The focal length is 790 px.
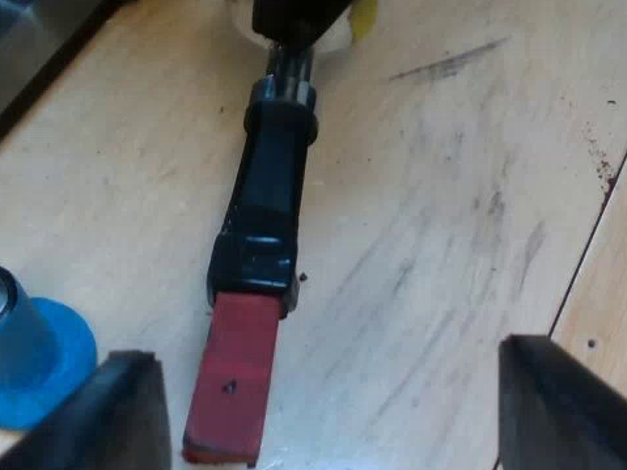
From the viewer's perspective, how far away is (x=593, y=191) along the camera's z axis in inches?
14.32

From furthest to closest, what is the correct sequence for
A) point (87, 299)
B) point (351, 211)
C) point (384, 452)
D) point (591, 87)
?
point (591, 87) > point (351, 211) > point (87, 299) > point (384, 452)

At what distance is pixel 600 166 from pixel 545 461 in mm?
294

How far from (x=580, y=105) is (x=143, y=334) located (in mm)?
233

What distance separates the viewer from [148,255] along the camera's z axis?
1.100 ft

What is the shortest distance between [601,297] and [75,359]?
0.215 metres

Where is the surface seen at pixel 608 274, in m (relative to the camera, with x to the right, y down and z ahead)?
(0.127, 0.017, 0.344)

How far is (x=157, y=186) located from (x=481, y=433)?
17.1cm

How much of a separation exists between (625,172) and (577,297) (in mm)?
72

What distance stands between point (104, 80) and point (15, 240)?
0.296 feet

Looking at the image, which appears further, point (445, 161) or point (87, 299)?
point (445, 161)

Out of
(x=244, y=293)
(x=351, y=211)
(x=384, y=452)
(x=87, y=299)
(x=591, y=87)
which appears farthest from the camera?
(x=591, y=87)

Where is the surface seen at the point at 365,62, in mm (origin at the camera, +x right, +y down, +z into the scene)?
(26, -86, 393)

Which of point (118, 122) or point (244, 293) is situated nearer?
point (244, 293)

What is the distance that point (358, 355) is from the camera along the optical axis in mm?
320

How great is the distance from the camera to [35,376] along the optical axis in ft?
0.930

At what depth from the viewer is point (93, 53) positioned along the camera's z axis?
38.4cm

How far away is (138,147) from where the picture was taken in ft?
1.183

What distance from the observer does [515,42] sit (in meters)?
0.405

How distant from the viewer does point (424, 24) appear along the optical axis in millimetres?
407

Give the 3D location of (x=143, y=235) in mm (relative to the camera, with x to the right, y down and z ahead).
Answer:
(-73, 0, 340)

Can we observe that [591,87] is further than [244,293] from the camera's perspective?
Yes

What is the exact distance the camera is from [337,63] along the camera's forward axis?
0.391 m
